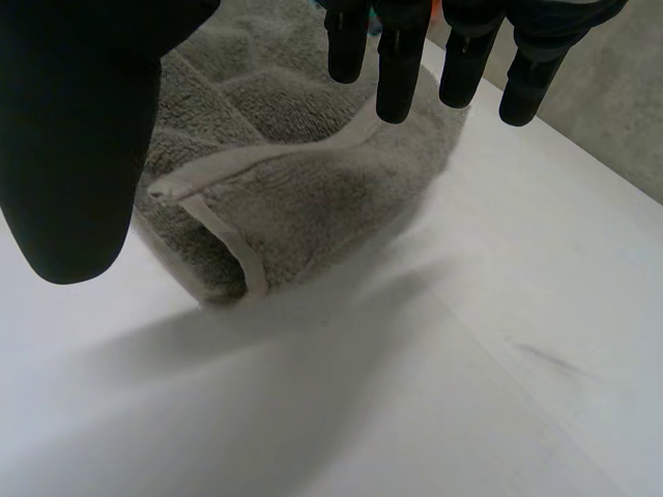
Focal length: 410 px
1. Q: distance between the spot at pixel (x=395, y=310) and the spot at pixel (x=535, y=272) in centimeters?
13.6 centimeters
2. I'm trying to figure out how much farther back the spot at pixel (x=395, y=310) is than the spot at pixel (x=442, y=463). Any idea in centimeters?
4.6 centimeters
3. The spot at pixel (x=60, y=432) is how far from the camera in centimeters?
13.0 centimeters
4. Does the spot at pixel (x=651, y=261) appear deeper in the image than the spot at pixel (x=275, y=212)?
yes
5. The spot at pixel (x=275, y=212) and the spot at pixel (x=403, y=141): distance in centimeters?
14.7 centimeters
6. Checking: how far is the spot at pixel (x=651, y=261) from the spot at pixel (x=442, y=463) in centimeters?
34.5 centimeters
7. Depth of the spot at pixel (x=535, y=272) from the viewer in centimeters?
28.7 centimeters
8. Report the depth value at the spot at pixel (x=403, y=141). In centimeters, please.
28.9 centimeters
